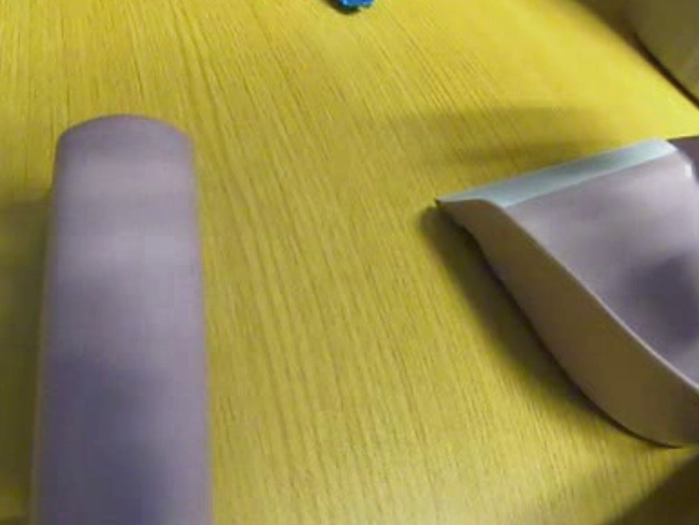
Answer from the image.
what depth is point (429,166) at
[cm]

About 23.8 centimeters.

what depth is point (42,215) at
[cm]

About 16.9 centimeters.

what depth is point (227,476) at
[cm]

About 14.5 centimeters.

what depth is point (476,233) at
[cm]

About 21.7 centimeters.

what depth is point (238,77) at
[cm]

About 23.5 centimeters.

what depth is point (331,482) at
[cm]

About 15.5 centimeters.

